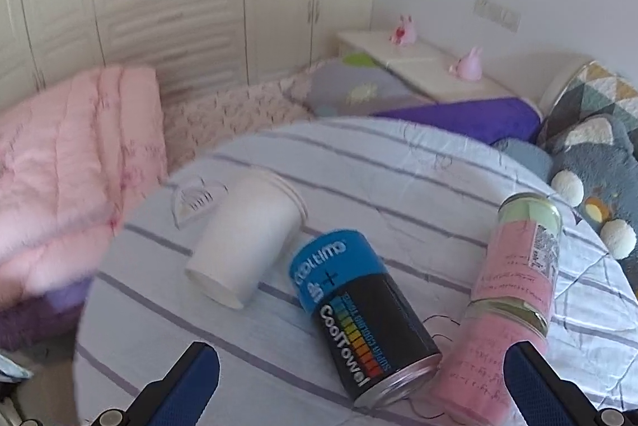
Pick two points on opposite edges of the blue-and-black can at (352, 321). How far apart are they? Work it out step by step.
True span ~ 5.5 cm
Endpoints: (323, 337), (402, 294)
Span in the image = sqrt((402 - 323)**2 + (337 - 294)**2) = 90 px
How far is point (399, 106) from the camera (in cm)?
105.1
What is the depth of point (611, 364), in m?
0.241
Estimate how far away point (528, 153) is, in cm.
78.1
